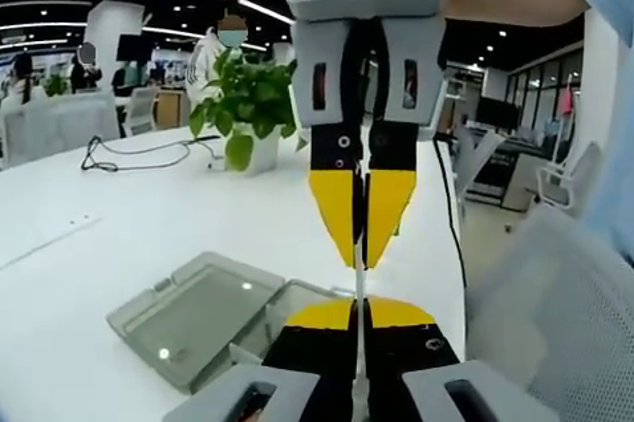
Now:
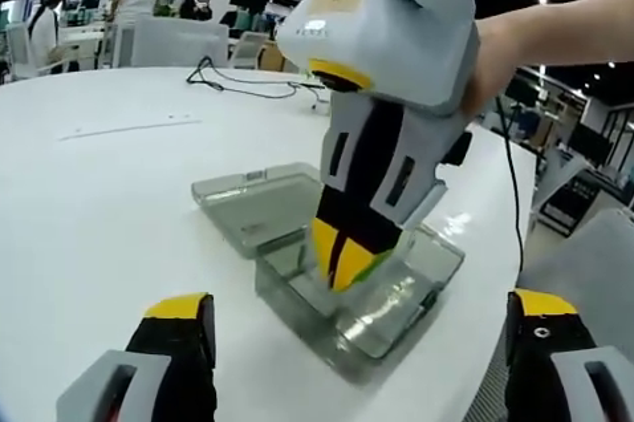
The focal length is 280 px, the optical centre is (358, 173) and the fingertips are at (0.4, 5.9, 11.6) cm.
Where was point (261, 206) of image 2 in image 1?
[180, 323]
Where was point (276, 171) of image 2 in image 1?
[183, 273]
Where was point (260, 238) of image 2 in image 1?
[191, 367]
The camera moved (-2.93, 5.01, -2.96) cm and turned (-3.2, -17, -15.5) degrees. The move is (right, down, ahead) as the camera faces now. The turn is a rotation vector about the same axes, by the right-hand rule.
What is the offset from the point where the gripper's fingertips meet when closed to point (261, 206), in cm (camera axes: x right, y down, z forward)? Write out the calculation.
In image 1: (180, 323)
Lens distortion: too large to triangulate
Depth by eye ≈ 26.4 cm
Right of the camera ≈ -9.5 cm
Down from the camera ≈ 3.2 cm
Offset = (right, down, depth) − fingertips = (-9.5, 3.2, 26.4) − (0.4, 5.9, 11.6) = (-9.9, -2.7, 14.8) cm
Between the fingers? no
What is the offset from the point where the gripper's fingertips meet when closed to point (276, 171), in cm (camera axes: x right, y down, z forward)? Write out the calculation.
In image 1: (183, 273)
Lens distortion: too large to triangulate
Depth by eye ≈ 32.8 cm
Right of the camera ≈ -9.9 cm
Down from the camera ≈ -0.2 cm
Offset = (right, down, depth) − fingertips = (-9.9, -0.2, 32.8) − (0.4, 5.9, 11.6) = (-10.3, -6.1, 21.2) cm
Between the fingers? no
